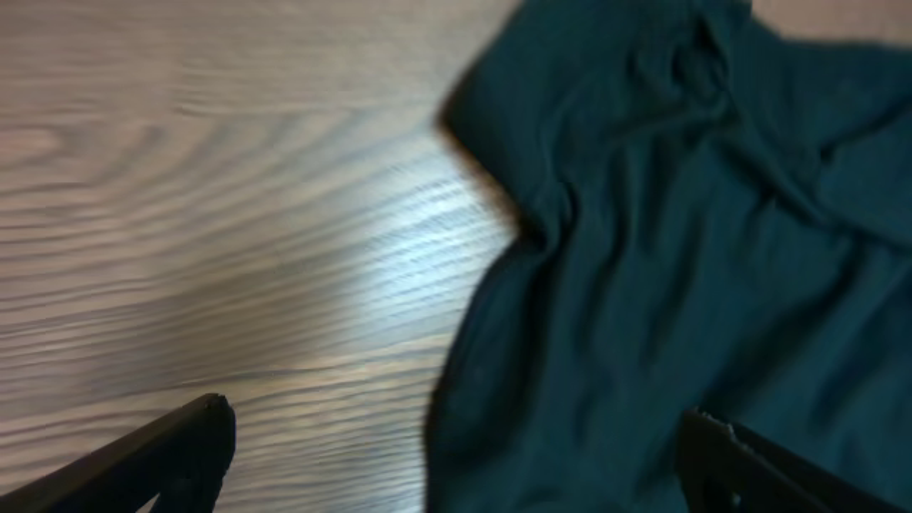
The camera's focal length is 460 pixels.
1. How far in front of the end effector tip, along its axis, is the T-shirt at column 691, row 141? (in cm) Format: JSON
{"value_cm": 20.9}
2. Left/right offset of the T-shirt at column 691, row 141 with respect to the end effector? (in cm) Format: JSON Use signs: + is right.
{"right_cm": 14.1}
